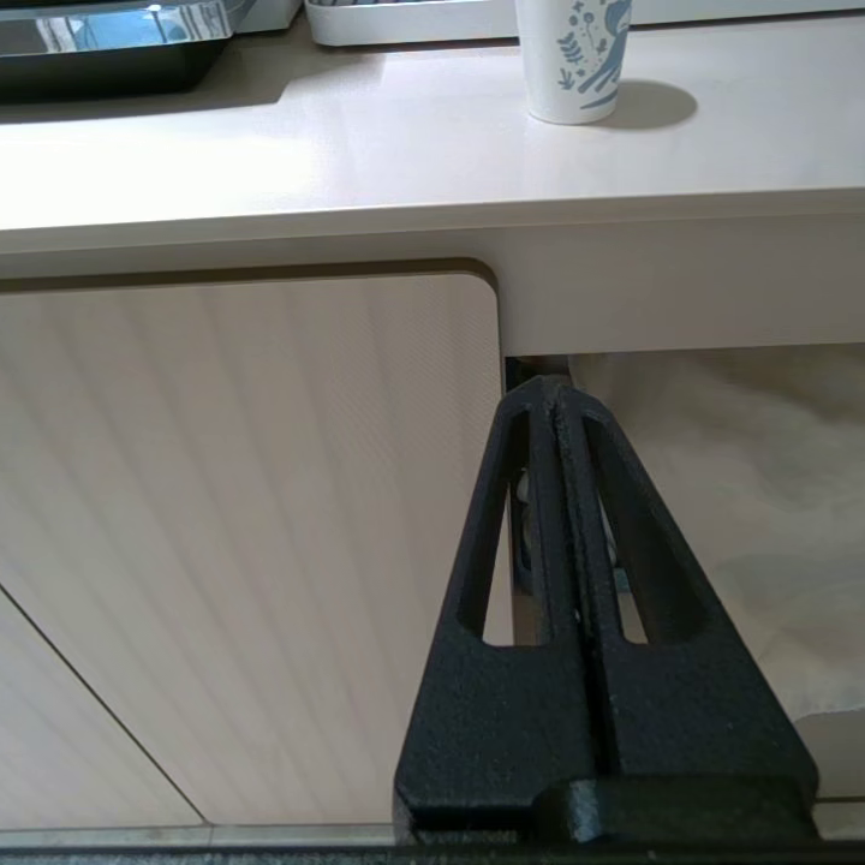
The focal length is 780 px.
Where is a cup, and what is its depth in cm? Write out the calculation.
Pixel: (582, 67)
Endpoints: (524, 61), (621, 61)
Apparent size = 621 - 524 = 97 px
True size ≈ 5.3 cm
Depth = focal length * true size / apparent size = 780 * 5.3 / 97 = 42.6 cm
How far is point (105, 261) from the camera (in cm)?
41.5
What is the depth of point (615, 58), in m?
0.43
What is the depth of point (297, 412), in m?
0.48
